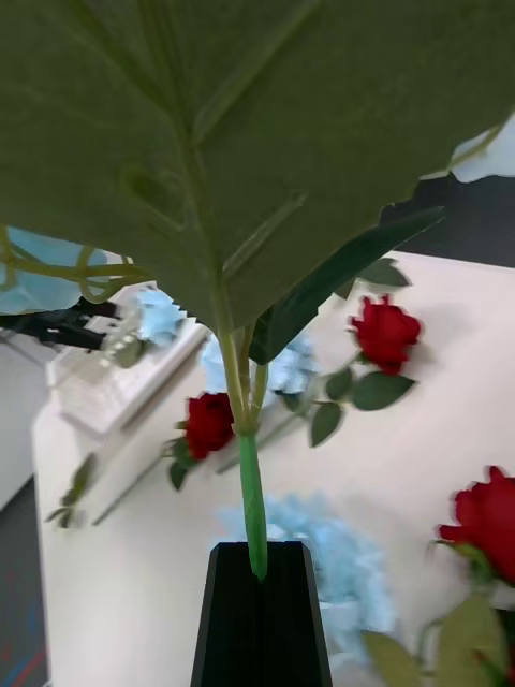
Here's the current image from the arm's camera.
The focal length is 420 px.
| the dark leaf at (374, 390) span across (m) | 0.039 |
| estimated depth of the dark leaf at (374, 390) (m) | 0.478 |
